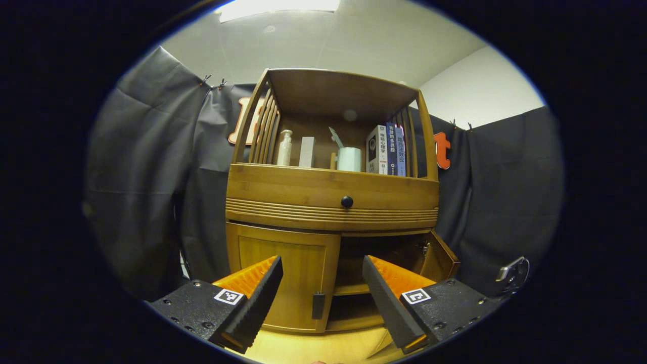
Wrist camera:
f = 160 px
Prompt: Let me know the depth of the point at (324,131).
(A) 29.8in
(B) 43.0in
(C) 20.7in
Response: (A)

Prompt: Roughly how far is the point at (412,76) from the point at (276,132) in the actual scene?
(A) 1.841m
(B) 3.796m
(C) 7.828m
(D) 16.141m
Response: (A)

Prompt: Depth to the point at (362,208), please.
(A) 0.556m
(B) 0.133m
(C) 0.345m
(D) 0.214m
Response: (C)

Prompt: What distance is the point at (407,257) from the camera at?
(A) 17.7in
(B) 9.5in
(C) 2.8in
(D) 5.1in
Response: (A)

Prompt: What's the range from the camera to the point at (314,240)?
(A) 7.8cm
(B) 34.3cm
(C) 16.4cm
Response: (B)

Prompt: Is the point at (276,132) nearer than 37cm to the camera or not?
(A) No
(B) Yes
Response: (A)

